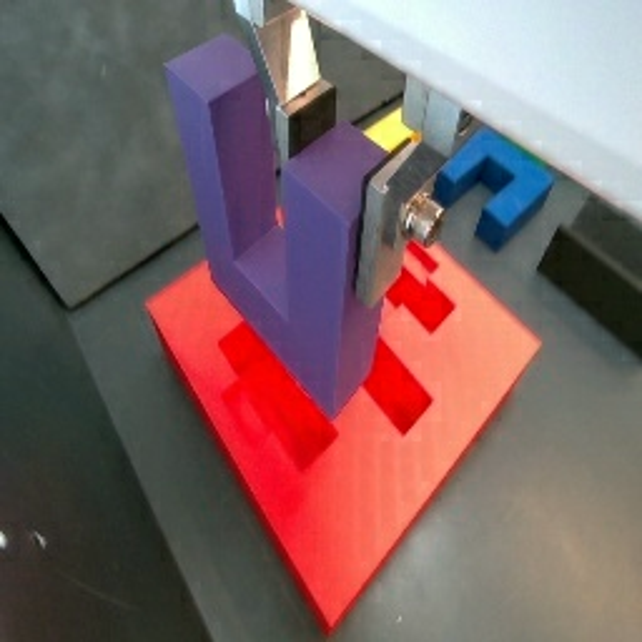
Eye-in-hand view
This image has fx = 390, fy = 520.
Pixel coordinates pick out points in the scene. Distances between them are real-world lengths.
[request] What is the distance between pixel (x=141, y=234) and pixel (x=116, y=229), measured point to point?
[reply] 2.4 centimeters
[request] Give me the range from the camera to pixel (x=116, y=229).
[reply] 39.7 centimeters
[request] How far away from the viewer does pixel (x=568, y=570) sit?
[reply] 28.7 centimeters
[request] distance from pixel (x=23, y=106) to pixel (x=63, y=36)?
[reply] 6.3 centimeters
[request] the depth at pixel (x=63, y=36)?
[reply] 36.5 centimeters
